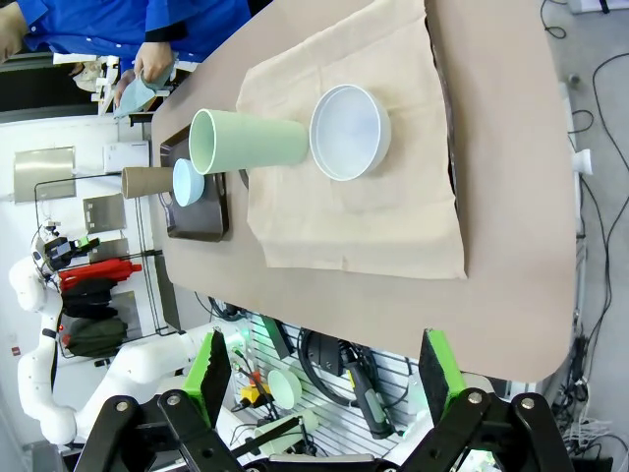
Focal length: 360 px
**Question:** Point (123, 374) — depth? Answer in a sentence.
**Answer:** In this image, the depth of point (123, 374) is roughly 34.4 inches.

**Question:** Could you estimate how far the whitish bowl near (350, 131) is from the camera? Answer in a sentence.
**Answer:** Looking through the camera, the whitish bowl near (350, 131) is about 17.8 inches away.

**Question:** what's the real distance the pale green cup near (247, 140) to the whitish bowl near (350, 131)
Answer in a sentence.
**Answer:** Going straight from the pale green cup near (247, 140) to the whitish bowl near (350, 131) covers 5.3 inches.

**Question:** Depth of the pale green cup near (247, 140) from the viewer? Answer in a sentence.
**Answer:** The estimated depth of the pale green cup near (247, 140) from the camera is 17.5 inches.

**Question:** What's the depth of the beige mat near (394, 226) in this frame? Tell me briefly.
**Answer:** The beige mat near (394, 226) sits 16.4 inches from the camera.

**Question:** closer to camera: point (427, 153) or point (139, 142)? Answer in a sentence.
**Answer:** Comparing point (427, 153) and point (139, 142), the smaller distance from the camera belongs to point (427, 153).

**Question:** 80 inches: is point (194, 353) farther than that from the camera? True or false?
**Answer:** False

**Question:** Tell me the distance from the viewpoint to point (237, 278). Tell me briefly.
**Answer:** From the lens, point (237, 278) is about 30.5 inches away.

